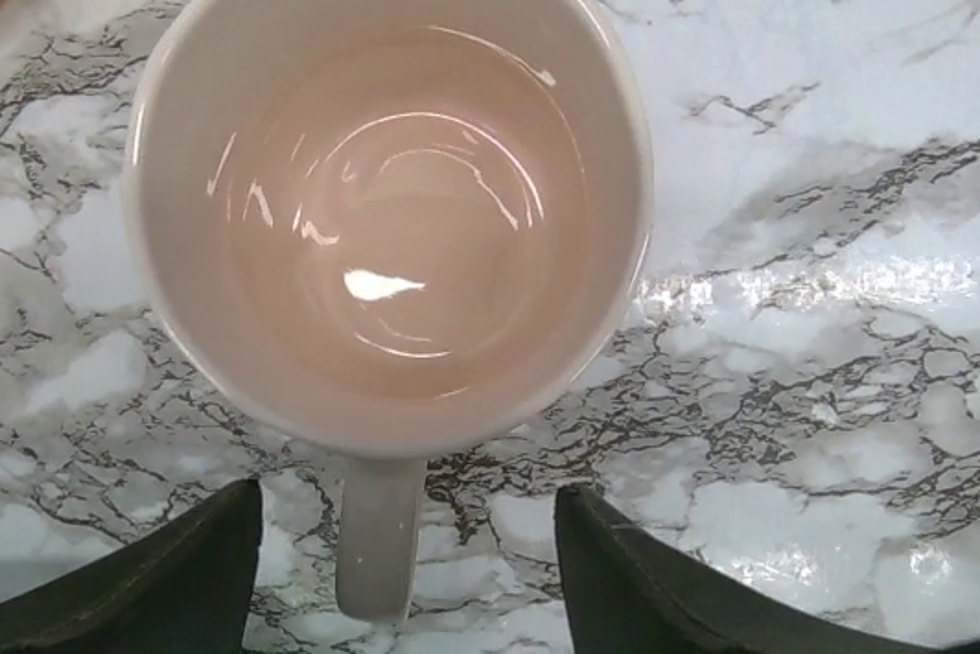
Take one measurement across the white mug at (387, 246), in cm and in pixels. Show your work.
Physical size ≈ 8.5 cm
Edges: (146, 67), (570, 381)
Size in the image = √((570 − 146)² + (381 − 67)²) = 528 px
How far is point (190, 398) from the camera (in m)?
0.214
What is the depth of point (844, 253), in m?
0.200
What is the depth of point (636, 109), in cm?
11.3
